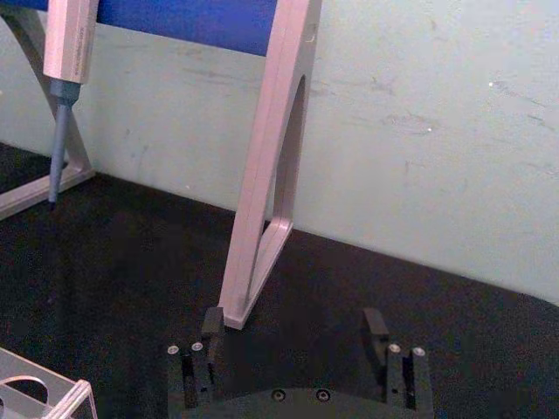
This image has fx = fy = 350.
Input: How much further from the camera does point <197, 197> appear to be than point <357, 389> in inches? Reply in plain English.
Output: Just about 8.1 in.
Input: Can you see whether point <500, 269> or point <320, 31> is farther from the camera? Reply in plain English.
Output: Point <500, 269> is further.
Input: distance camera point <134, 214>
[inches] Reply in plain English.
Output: Point <134, 214> sits about 16.0 in away.
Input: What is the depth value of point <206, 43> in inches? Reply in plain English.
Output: That's 9.4 in.
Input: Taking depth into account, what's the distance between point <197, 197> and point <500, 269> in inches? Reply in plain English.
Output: 14.7 in
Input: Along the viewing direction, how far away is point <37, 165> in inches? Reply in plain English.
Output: Somewhere near 18.5 in.
